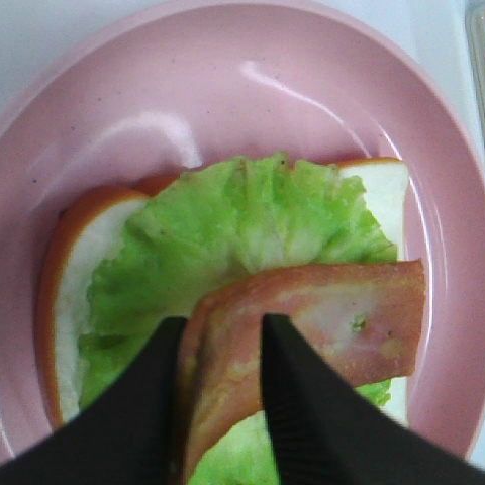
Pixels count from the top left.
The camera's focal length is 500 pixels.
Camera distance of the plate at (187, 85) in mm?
around 158mm

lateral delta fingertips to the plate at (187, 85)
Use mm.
left 10mm

